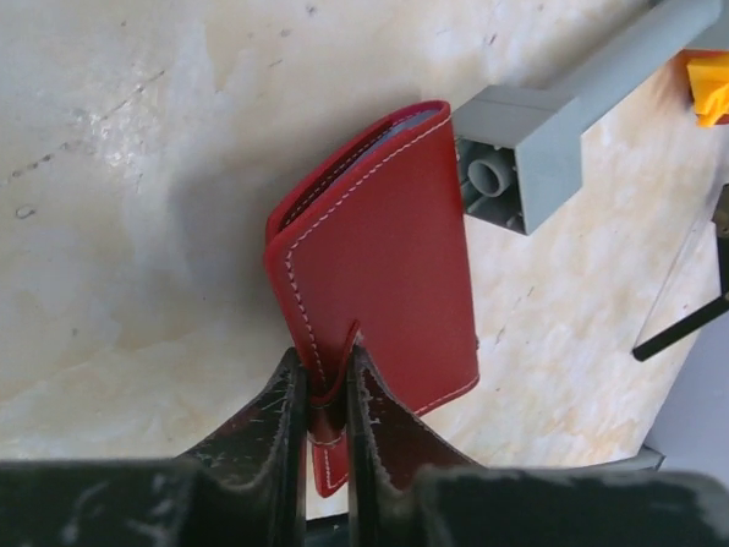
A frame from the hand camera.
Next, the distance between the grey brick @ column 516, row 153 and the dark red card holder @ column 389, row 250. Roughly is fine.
4 cm
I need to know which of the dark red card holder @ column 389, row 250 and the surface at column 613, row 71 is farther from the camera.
The surface at column 613, row 71
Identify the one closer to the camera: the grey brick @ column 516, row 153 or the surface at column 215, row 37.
The surface at column 215, row 37
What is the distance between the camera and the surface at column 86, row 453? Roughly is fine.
13 cm
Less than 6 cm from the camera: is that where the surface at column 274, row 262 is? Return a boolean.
False
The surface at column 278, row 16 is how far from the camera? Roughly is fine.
12 cm
